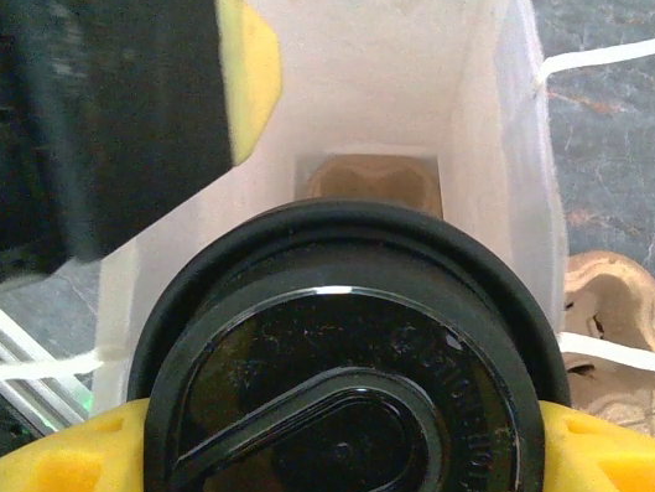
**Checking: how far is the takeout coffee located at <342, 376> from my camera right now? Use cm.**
8.5 centimeters

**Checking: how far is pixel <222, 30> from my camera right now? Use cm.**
9.4 centimeters

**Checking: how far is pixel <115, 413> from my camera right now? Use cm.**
8.7 centimeters

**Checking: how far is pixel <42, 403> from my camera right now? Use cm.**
42.0 centimeters

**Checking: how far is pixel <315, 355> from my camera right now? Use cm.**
8.8 centimeters

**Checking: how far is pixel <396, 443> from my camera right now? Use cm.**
8.6 centimeters

